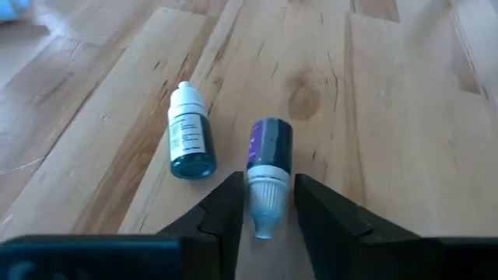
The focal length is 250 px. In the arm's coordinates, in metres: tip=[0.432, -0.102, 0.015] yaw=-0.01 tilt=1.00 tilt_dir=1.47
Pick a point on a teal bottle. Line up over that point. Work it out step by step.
Teal bottle: at (190, 139)
Going straight down, the gripper lands at: (273, 186)
Gap right in the picture ≈ -0.037 m
Gap up in the picture ≈ 0.014 m
Picture right, in the arm's axes = (cos(yaw), sin(yaw)) = (cos(-0.01), sin(-0.01)) = (1.000, -0.010)
Picture up, in the arm's axes = (-sin(yaw), cos(yaw)) = (0.010, 1.000)
Move = gap right × picture right + gap up × picture up = -0.037 × (1.000, -0.010) + 0.014 × (0.010, 1.000) = (-0.037, 0.014) m
Target = tip + move = (0.432, -0.102) + (-0.037, 0.014) = (0.395, -0.088) m
Length of the move = √((-0.037)² + 0.014²) = 0.040 m
Already lined up (within 0.02 m)? 0.040 ≥ 0.02, so no
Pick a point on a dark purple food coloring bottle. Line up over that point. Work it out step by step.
Dark purple food coloring bottle: at (270, 144)
Going straight down, the gripper lands at: (273, 186)
Gap right in the picture ≈ -0.004 m
Gap up in the picture ≈ 0.011 m
Picture right, in the arm's axes = (cos(yaw), sin(yaw)) = (cos(-0.01), sin(-0.01)) = (1.000, -0.010)
Picture up, in the arm's axes = (-sin(yaw), cos(yaw)) = (0.010, 1.000)
Move = gap right × picture right + gap up × picture up = -0.004 × (1.000, -0.010) + 0.011 × (0.010, 1.000) = (-0.004, 0.011) m
Target = tip + move = (0.432, -0.102) + (-0.004, 0.011) = (0.428, -0.091) m
Length of the move = √((-0.004)² + 0.011²) = 0.012 m
Already lined up (within 0.02 m)? 0.012 < 0.02, so yes
